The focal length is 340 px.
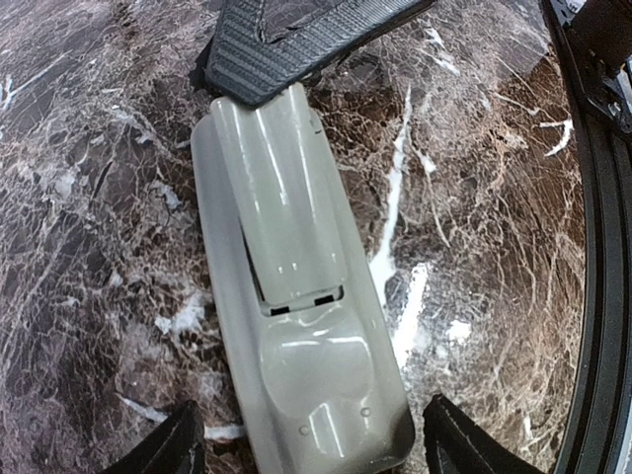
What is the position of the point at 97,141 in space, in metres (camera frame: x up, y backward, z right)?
(0.043, -0.126, -0.093)

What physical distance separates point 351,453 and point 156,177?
118 mm

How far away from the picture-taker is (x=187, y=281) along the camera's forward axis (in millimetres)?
112

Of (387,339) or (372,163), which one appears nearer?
(387,339)

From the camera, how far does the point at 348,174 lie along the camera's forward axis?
133 millimetres

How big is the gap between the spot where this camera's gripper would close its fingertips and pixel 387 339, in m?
0.032

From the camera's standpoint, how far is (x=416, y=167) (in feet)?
0.453

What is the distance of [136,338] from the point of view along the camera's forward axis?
10.3cm

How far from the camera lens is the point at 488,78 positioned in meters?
0.169

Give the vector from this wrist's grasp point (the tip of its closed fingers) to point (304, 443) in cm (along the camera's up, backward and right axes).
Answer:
(-0.1, 1.3, -0.3)

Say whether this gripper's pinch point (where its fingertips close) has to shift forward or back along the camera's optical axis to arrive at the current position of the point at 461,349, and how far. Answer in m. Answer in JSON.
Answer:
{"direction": "forward", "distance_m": 0.022}

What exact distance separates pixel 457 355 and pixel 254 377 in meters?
0.076

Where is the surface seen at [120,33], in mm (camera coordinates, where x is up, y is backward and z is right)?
(119, -151, -108)

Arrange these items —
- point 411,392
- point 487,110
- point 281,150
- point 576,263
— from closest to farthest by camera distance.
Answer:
point 281,150, point 411,392, point 576,263, point 487,110

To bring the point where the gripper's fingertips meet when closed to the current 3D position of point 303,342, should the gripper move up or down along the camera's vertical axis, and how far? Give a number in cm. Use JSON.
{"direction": "up", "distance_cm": 2.6}

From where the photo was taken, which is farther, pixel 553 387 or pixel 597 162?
pixel 597 162

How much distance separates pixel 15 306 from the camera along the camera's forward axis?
9.8cm

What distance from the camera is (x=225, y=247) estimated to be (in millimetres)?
98

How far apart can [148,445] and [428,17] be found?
10.21 inches

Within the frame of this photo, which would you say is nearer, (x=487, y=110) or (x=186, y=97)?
(x=186, y=97)

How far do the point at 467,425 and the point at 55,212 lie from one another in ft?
0.529

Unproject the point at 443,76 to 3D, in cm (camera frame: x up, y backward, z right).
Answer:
(8.9, -16.2, 7.5)

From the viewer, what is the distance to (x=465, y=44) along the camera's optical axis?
178 mm

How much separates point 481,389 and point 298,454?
2.98 inches

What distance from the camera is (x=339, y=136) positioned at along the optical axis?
0.455 feet

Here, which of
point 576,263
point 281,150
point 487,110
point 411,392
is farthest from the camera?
point 487,110

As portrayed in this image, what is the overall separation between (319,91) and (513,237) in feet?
0.364
